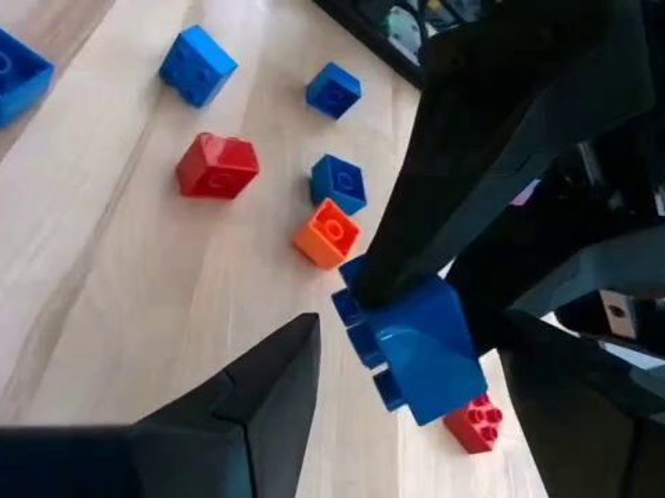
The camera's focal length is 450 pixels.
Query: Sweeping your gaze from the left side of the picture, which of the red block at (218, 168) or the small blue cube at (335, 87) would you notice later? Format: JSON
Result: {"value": "the small blue cube"}
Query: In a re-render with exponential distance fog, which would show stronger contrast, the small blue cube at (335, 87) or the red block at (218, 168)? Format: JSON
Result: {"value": "the red block"}
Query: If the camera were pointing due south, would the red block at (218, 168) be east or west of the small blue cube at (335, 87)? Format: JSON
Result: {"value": "east"}
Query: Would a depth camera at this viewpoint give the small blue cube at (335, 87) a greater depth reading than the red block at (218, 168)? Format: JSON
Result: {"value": "yes"}
